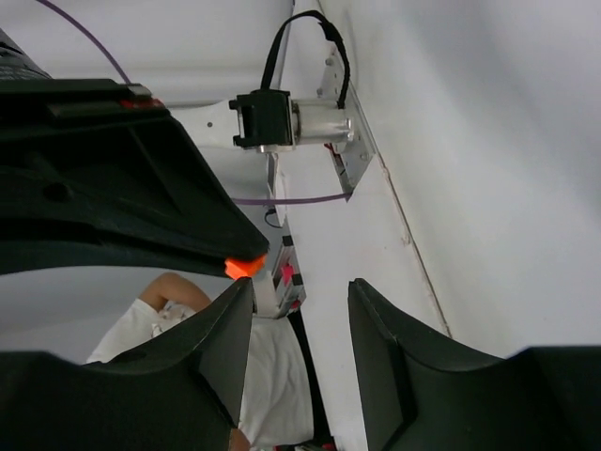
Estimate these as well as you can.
[INFO] depth to the spot at pixel (x=238, y=153): 114 centimeters
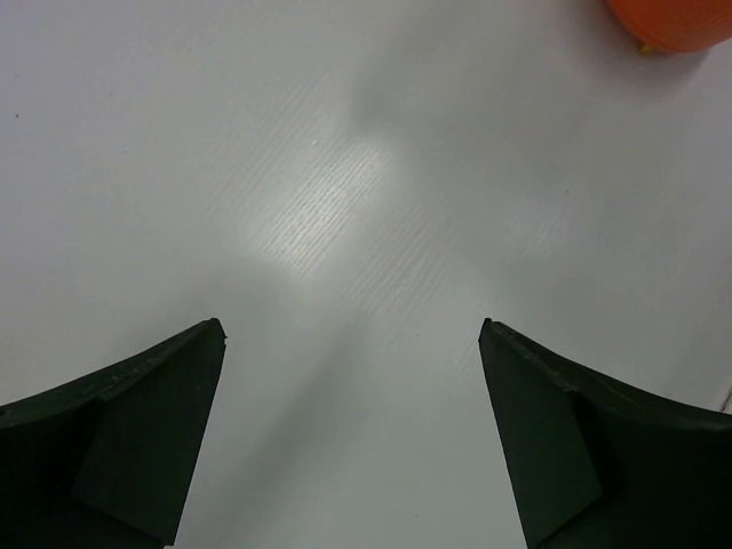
[INFO] depth to the spot at pixel (x=269, y=188): 30 centimeters
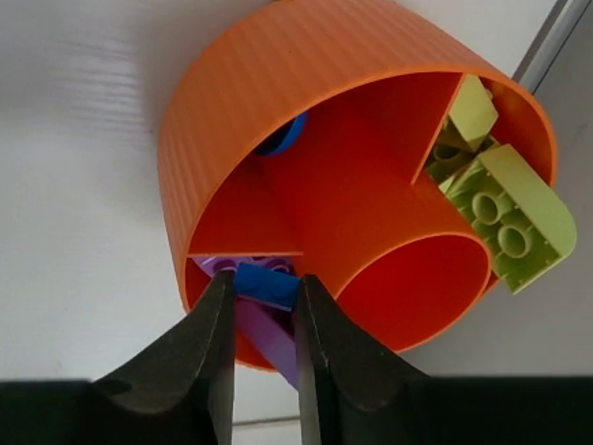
[INFO] depth to the spot at pixel (x=235, y=126): 16 centimeters
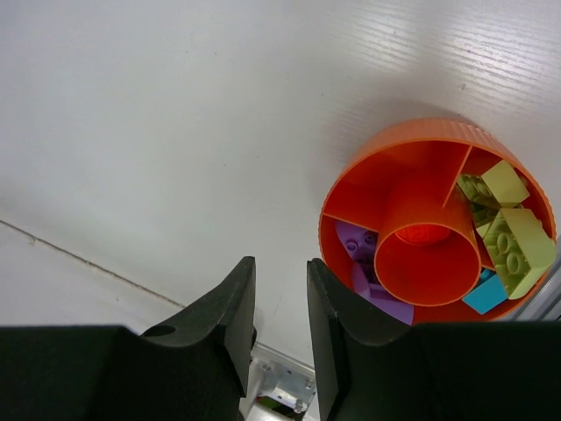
[INFO] depth to the spot at pixel (x=303, y=42): 29 centimeters
